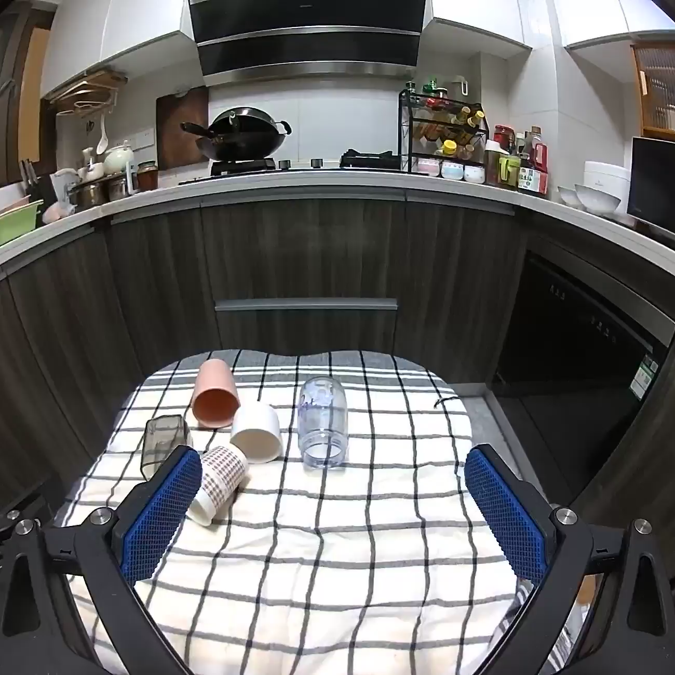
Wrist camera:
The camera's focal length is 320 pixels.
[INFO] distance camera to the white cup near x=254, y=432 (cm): 37.8
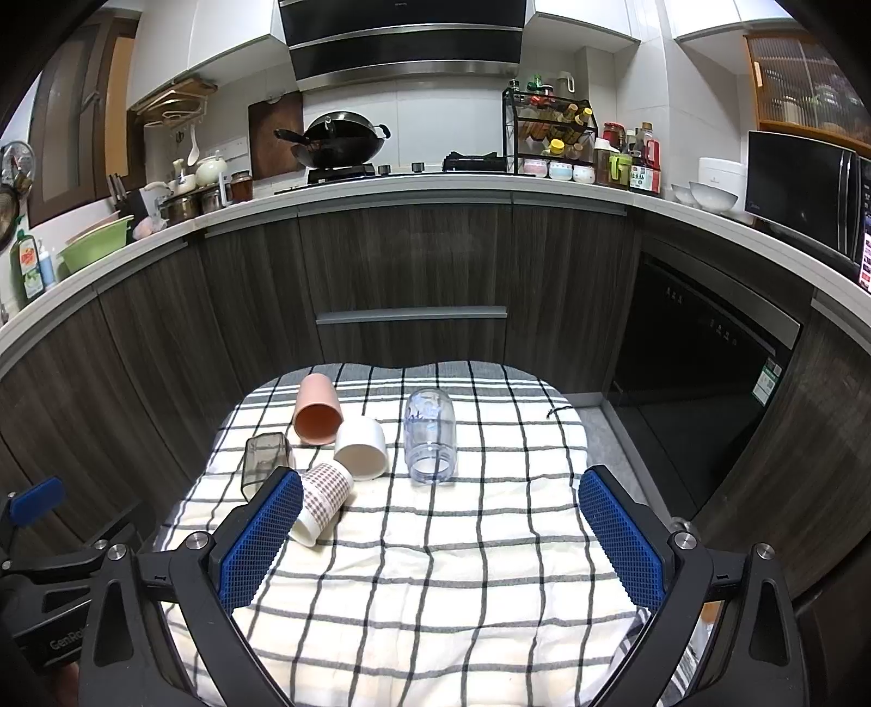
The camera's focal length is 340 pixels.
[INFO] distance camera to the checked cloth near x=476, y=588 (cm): 28.7
